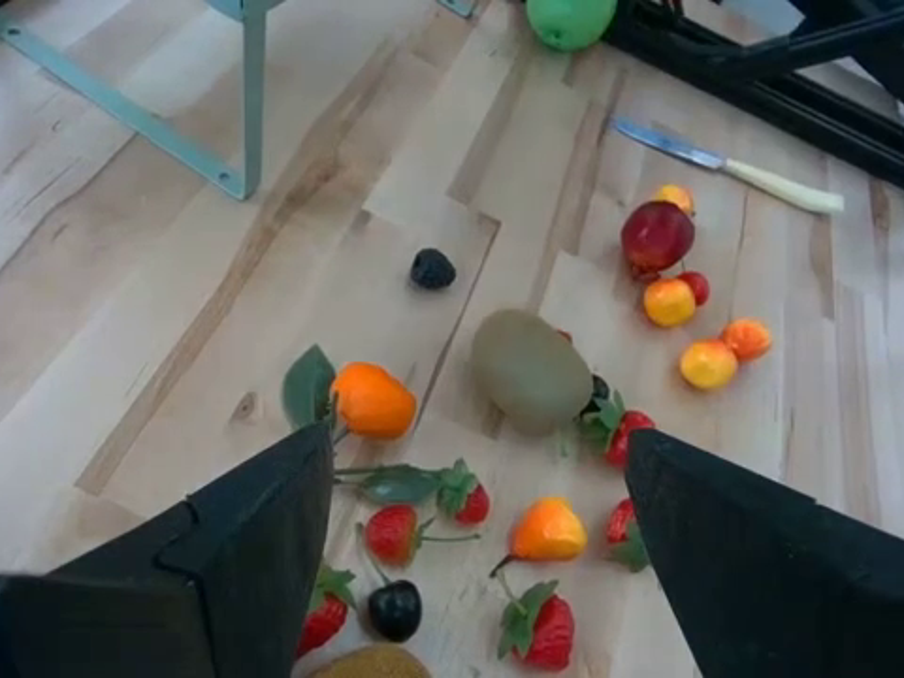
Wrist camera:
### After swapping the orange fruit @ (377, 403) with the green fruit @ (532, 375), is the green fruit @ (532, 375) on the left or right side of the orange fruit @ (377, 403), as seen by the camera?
Left.

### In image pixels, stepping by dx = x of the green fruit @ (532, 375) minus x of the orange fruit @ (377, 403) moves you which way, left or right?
Right.

